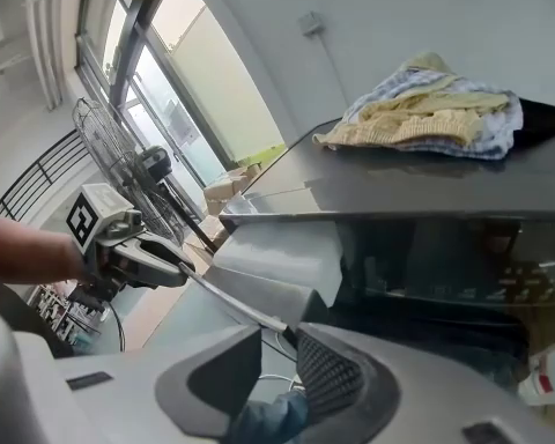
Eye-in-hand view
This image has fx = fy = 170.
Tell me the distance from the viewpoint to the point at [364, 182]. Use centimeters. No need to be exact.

15 cm from the camera.

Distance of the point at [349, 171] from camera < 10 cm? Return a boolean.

false

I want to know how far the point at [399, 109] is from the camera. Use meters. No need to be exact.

Maybe 0.17 m.

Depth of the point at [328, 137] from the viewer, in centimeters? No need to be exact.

The point at [328, 137] sits about 26 cm away.

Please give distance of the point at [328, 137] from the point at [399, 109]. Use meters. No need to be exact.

roughly 0.11 m

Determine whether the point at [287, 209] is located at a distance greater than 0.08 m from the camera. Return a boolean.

true

